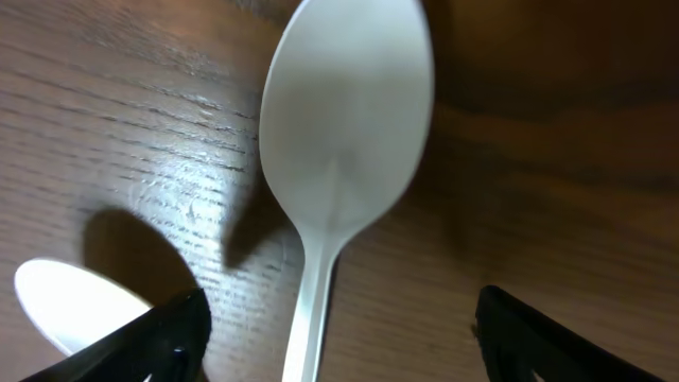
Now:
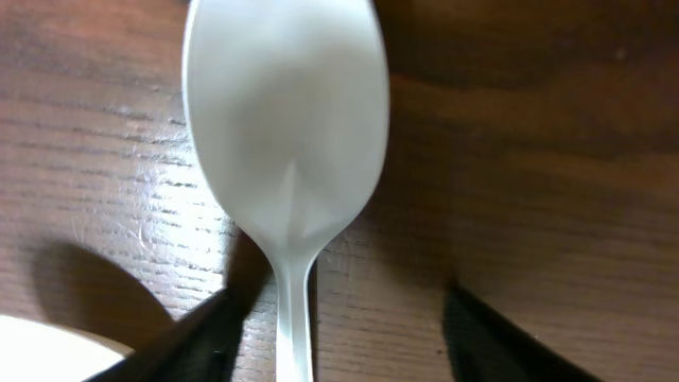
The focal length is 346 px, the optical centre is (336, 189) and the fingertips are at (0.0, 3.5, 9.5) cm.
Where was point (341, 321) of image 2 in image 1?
[350, 308]
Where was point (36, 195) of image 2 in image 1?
[104, 163]
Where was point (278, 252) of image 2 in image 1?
[312, 236]
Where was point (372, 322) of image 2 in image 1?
[377, 311]
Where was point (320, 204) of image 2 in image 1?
[356, 197]
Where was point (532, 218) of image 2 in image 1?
[528, 230]
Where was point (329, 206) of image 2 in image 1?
[363, 200]
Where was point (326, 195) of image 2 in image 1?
[362, 191]
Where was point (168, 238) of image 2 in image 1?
[211, 215]
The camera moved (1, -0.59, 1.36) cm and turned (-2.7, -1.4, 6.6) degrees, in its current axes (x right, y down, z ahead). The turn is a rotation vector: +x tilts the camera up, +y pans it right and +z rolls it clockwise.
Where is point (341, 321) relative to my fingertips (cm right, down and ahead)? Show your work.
In image 1: (350, 308)
Lens distortion: small
With the camera's turn undone = (350, 308) rotated by (2.7, 1.4, -6.6) degrees = (371, 287)
Disparity in y = 287 - 321 = -34 px
Pixels from centre = 287 - 189 = 98 px
Depth = (focal length * move down - pixels from centre * move ahead) / disparity = (346 * (-0.59) - 98 * 1.36) / (-34) = (-204.14 - 133.28) / (-34) = -337.42 / (-34) = 9.9 cm
Right of the camera = (x - centre x) * depth / focal length = (341 - 336) * 9.9 / 346 = 0.1 cm
Down from the camera = (y - centre y) * depth / focal length = (321 - 189) * 9.9 / 346 = 3.8 cm
From the fingertips = (right, down, depth) - fingertips = (0.1, 3.8, 9.9) - (0.0, 3.5, 9.5) = (0.1, 0.3, 0.4) cm
Between the fingers? yes
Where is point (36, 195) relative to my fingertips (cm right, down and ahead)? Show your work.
In image 1: (104, 163)
Lens distortion: small
With the camera's turn undone = (104, 163) rotated by (2.7, 1.4, -6.6) degrees = (113, 173)
Disparity in x = 113 - 36 = 77 px
Pixels from centre = 113 - 336 = -223 px
Depth = (focal length * move right - pixels from centre * move ahead) / disparity = (346 * 1 - (-223) * 1.36) / 77 = (346 - (-303.28)) / 77 = 649.28 / 77 = 8.4 cm
Right of the camera = (x - centre x) * depth / focal length = (36 - 336) * 8.4 / 346 = -7.3 cm
Down from the camera = (y - centre y) * depth / focal length = (195 - 189) * 8.4 / 346 = 0.1 cm
From the fingertips = (right, down, depth) - fingertips = (-7.3, 0.1, 8.4) - (0.0, 3.5, 9.5) = (-7.3, -3.4, -1.1) cm
Between the fingers? no
